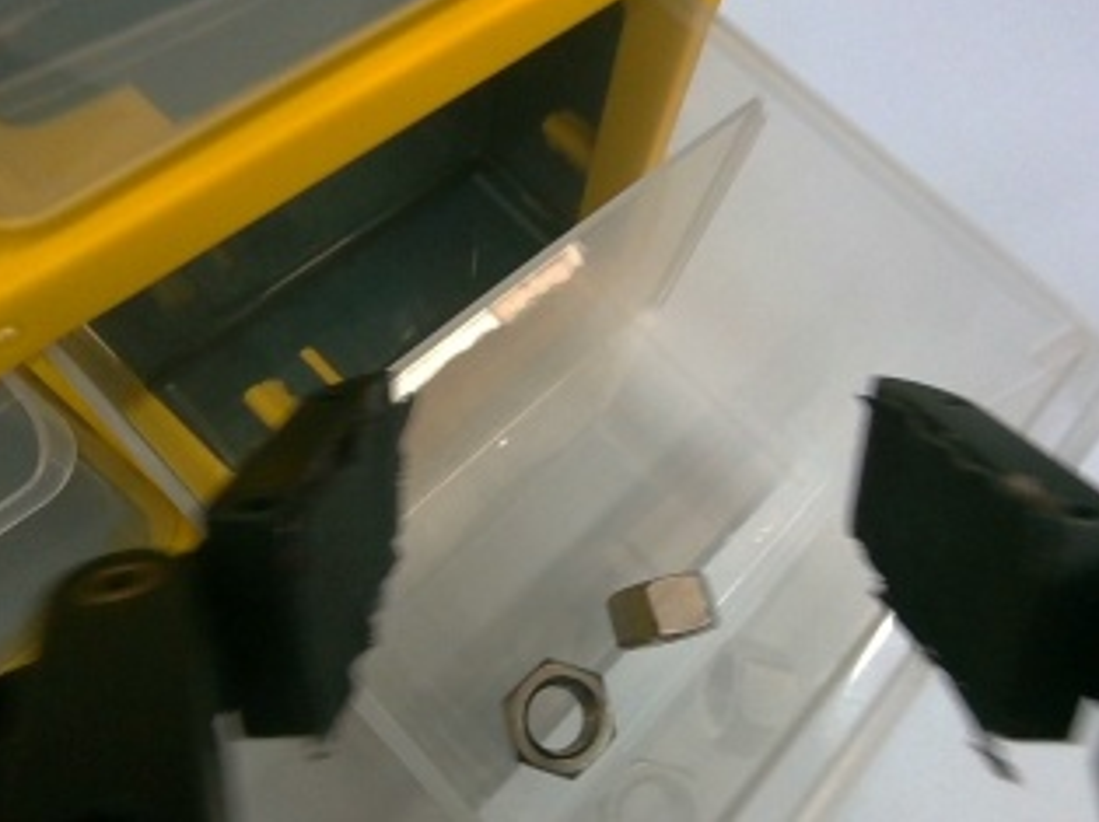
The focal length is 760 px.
[request] Estimate how far from the lens the small metal nut near (561, 760) is. Roughly is fine. Reply in plain English.
[reply] Maybe 14 cm.
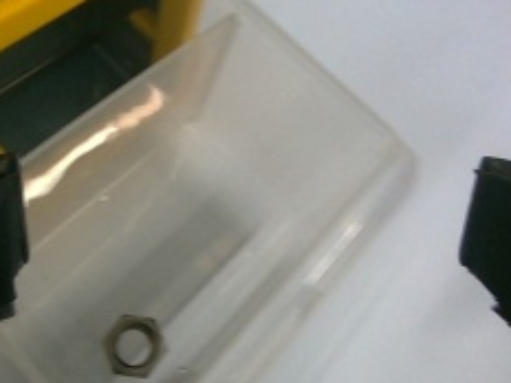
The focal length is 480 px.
[request] Estimate how far from the lens the small metal nut near (144, 324) is. Roughly is fine. Reply in plain English.
[reply] Maybe 17 cm.
